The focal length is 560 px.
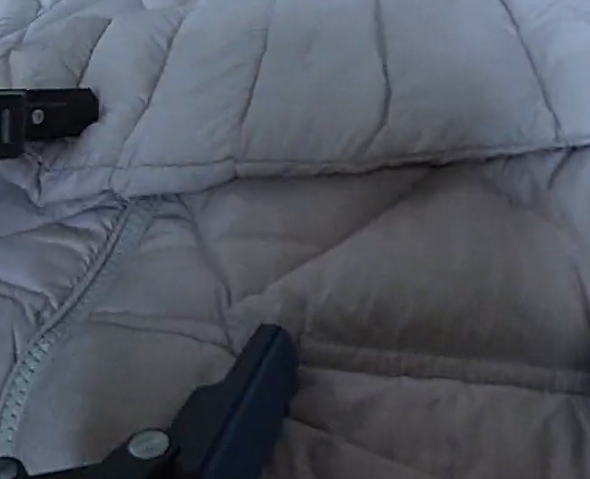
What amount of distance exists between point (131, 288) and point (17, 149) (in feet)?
0.179

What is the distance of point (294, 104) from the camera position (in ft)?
0.565

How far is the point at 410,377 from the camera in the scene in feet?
0.385

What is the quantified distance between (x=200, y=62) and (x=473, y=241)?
5.02 inches

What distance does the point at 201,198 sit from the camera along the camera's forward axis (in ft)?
0.578

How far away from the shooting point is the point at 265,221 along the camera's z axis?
15.9 cm

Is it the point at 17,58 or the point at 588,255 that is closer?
the point at 588,255

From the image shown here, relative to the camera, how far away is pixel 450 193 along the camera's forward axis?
150 millimetres

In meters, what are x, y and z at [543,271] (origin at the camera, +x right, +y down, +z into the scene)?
(0.059, 0.008, 0.123)

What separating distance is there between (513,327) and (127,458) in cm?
8.6

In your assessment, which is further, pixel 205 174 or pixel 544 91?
pixel 205 174

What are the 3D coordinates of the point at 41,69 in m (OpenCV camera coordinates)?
(-0.133, -0.080, 0.251)

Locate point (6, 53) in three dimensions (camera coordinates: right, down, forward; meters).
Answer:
(-0.188, -0.108, 0.302)

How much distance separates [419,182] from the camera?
0.518 ft

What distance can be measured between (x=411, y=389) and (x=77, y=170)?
13.7 cm

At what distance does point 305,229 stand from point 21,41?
269mm

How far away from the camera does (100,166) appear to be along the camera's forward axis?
0.604 ft

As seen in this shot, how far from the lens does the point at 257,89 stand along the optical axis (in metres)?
0.182

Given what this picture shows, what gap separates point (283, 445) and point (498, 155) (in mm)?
99

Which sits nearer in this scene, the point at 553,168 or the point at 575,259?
the point at 575,259

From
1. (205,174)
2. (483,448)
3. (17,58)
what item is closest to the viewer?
(483,448)

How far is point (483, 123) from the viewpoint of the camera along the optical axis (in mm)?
144

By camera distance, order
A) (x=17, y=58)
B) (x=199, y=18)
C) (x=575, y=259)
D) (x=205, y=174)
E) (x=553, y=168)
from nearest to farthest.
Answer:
1. (x=575, y=259)
2. (x=553, y=168)
3. (x=205, y=174)
4. (x=199, y=18)
5. (x=17, y=58)
